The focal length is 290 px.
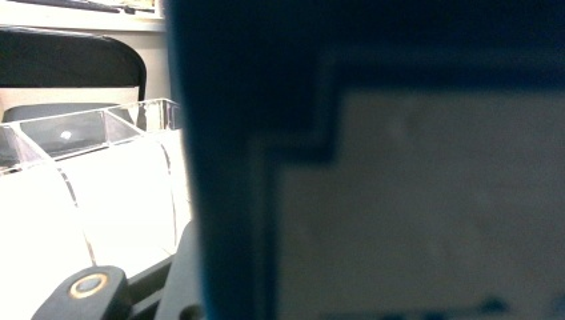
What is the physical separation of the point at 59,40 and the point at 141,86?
0.818 ft

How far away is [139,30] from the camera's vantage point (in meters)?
1.467

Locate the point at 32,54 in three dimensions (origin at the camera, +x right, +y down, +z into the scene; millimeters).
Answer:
(-682, -290, 783)

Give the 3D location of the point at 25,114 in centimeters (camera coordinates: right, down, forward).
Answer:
(-95.4, -17.2, 106.5)

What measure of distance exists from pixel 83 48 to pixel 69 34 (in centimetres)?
4.5

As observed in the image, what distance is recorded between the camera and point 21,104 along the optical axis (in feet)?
3.626

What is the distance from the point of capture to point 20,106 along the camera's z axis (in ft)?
3.607

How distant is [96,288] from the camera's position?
2.42 inches

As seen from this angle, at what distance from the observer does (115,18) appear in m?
1.361

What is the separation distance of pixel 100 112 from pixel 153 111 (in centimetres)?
6.3

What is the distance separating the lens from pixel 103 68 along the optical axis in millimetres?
888

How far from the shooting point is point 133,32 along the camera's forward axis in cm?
146.1

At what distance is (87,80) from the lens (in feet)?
2.930

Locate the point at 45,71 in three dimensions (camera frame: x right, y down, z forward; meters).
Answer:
(-0.683, -0.256, 0.827)

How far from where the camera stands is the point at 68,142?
306mm
